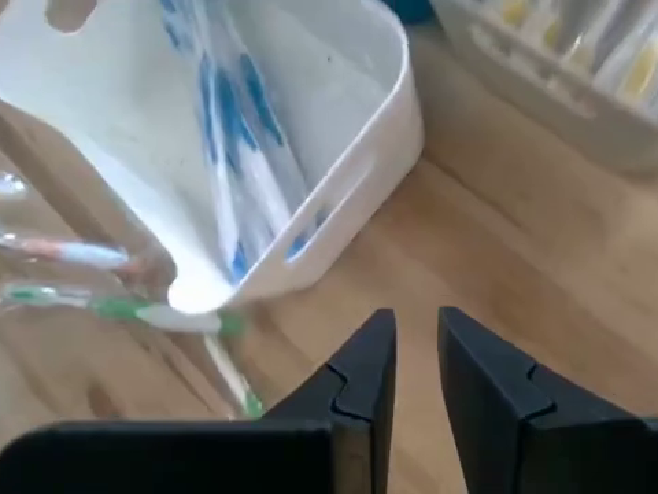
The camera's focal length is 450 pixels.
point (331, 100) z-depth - 24.7 centimetres.
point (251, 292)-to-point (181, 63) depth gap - 10.0 centimetres.
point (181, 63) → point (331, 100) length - 10.1 centimetres.
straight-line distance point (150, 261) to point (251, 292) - 13.6 centimetres.
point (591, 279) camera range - 18.9 centimetres.
